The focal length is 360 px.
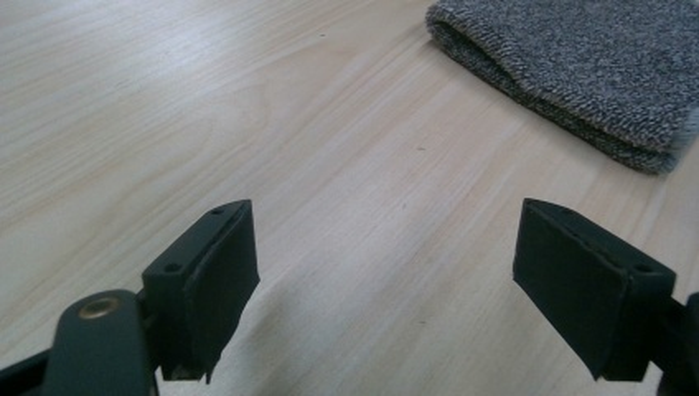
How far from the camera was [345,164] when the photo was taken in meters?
0.155

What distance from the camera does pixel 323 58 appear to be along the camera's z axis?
0.624 ft

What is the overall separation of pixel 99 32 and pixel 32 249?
126mm

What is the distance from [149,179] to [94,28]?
0.110 metres

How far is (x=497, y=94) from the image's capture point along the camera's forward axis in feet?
0.603

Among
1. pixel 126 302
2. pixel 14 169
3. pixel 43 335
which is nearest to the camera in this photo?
pixel 126 302

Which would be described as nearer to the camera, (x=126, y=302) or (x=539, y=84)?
(x=126, y=302)

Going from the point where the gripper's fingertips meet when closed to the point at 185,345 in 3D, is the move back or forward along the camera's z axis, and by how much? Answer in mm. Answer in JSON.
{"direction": "back", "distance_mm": 48}

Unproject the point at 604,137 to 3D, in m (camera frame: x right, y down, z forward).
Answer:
(0.116, -0.028, 0.162)

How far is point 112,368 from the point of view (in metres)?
0.050

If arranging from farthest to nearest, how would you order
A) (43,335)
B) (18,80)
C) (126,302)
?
(18,80)
(43,335)
(126,302)

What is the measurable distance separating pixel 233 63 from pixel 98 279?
11.8 cm

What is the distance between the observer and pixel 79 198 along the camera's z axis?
13.8 centimetres

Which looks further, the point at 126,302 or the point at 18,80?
the point at 18,80

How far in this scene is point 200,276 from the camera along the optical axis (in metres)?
0.068

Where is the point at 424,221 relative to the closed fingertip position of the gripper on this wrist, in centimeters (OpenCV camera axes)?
(2.0, 0.2, 2.9)

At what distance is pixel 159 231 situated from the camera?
0.439 ft

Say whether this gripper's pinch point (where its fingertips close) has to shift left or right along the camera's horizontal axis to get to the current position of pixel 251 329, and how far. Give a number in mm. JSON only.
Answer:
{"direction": "left", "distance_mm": 42}

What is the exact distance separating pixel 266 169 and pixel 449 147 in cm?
8.2

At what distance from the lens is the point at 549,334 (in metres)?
0.123

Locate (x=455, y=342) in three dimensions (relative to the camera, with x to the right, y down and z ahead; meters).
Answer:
(0.036, 0.048, 0.120)

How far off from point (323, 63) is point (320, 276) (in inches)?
4.54

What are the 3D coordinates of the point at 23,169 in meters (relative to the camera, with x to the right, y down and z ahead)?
(-0.132, -0.012, 0.144)

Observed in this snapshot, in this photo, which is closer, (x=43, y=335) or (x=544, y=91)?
(x=43, y=335)

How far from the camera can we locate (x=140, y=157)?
0.150 m

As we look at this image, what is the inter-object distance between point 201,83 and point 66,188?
7.4 centimetres

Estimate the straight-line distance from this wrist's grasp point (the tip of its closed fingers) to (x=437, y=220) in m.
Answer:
0.040
